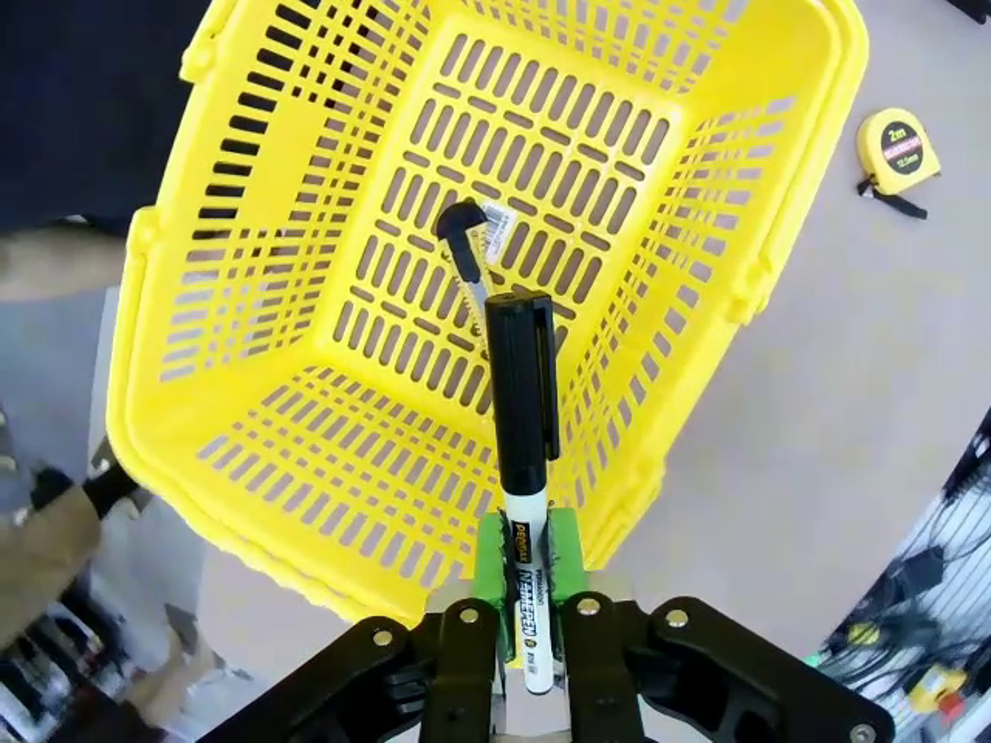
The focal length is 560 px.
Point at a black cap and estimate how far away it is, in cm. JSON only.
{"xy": [517, 318], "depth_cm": 12.2}
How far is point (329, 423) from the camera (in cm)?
35.9
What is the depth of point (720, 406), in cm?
39.2
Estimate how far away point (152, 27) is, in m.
0.28
